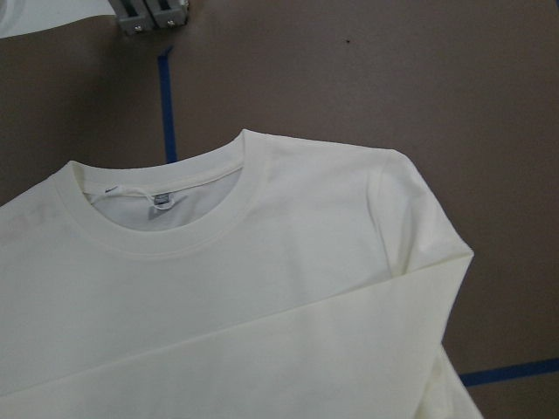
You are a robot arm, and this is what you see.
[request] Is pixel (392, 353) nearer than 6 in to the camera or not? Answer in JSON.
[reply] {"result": false}
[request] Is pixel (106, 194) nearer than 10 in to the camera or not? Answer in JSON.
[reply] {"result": false}
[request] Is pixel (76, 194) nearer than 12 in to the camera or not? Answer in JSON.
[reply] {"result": false}
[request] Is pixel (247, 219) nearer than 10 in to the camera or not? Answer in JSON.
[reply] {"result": false}
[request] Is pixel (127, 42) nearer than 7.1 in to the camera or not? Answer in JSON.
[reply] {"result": false}
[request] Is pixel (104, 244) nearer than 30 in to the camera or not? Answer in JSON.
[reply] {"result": true}
